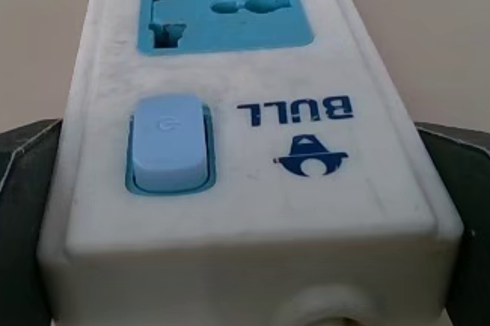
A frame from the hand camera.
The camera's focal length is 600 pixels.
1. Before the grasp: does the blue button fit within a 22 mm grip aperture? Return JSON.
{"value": true}
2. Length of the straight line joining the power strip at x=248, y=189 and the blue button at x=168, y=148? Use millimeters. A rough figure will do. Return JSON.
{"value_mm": 12}
